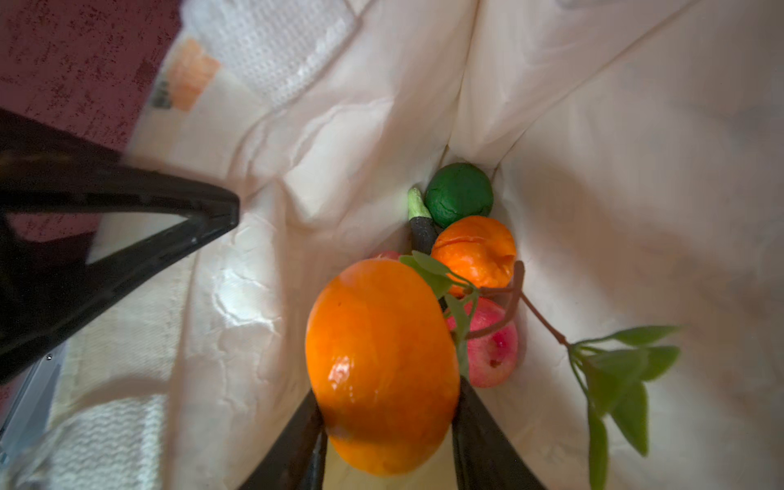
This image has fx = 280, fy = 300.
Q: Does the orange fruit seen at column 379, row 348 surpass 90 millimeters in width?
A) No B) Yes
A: A) No
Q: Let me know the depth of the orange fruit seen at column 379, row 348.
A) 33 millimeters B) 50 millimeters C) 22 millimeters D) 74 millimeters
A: D) 74 millimeters
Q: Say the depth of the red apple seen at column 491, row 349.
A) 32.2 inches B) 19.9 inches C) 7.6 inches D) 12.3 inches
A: C) 7.6 inches
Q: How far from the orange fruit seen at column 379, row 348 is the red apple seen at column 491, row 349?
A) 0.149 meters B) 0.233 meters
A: A) 0.149 meters
